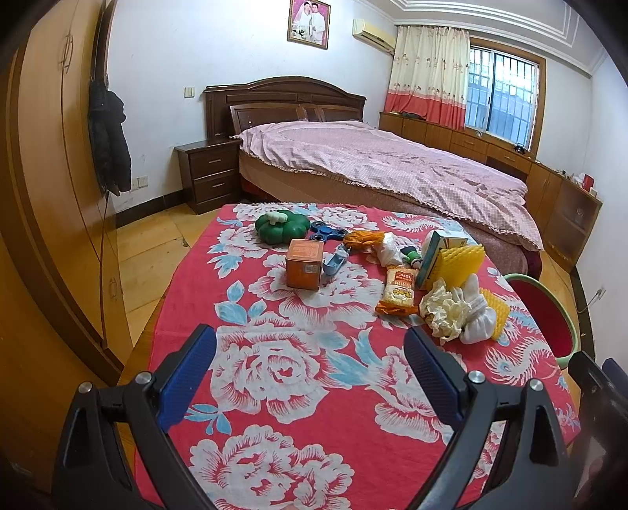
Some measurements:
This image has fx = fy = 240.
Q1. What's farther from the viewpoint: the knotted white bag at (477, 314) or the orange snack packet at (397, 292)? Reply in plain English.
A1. Comparing the knotted white bag at (477, 314) with the orange snack packet at (397, 292), the object at greater depth is the orange snack packet.

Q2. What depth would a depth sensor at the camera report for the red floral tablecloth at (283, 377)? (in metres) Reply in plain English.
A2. Seen from the camera, the red floral tablecloth at (283, 377) lies at a depth of 0.212 meters.

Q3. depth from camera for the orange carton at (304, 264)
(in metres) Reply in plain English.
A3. The estimated depth of the orange carton at (304, 264) from the camera is 0.292 meters.

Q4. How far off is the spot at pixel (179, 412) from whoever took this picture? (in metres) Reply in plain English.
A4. The spot at pixel (179, 412) lies at roughly 0.065 meters from the camera.

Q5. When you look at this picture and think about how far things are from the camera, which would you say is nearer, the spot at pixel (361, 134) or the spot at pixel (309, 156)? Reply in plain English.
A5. Checking the spot at pixel (361, 134) against the spot at pixel (309, 156), the one with less depth is the spot at pixel (309, 156).

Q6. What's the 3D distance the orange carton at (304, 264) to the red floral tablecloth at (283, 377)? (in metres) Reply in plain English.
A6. The vector from the orange carton at (304, 264) to the red floral tablecloth at (283, 377) has a length of 0.135 meters.

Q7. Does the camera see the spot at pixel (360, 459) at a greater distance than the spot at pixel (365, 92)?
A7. No

